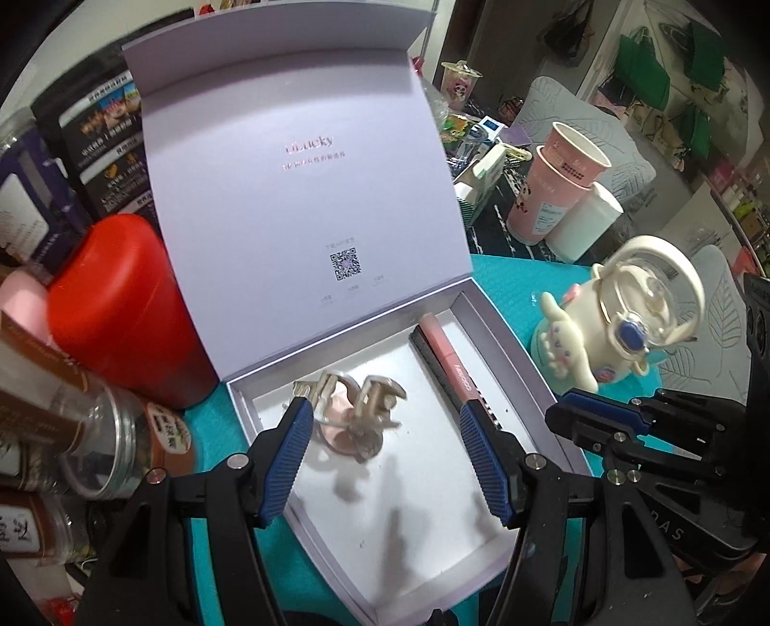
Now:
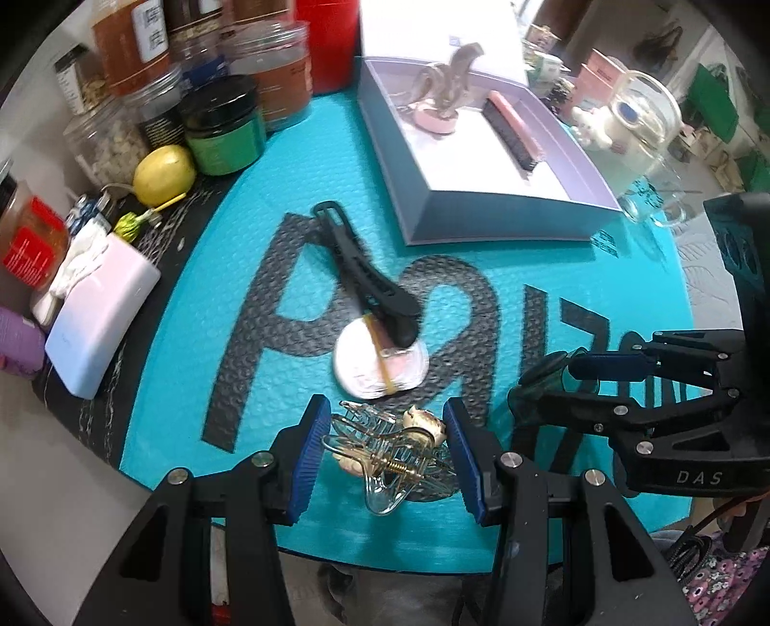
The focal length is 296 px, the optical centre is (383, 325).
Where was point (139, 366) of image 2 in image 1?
out of view
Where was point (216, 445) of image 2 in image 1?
out of view
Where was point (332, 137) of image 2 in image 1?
hidden
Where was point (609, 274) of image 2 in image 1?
hidden
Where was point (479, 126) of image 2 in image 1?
[412, 384]
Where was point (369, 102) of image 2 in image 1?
hidden
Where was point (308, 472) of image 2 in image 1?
on the gripper
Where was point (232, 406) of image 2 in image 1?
out of view
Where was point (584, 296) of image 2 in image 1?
hidden
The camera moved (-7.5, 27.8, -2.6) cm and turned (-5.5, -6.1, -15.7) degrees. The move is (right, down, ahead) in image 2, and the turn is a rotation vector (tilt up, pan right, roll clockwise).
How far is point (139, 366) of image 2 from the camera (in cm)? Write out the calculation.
Match in image 1: out of view, so can't triangulate
Depth by eye ≈ 15.7 cm
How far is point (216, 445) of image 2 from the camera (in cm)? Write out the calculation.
Match in image 1: out of view, so can't triangulate
Depth by eye ≈ 15.0 cm
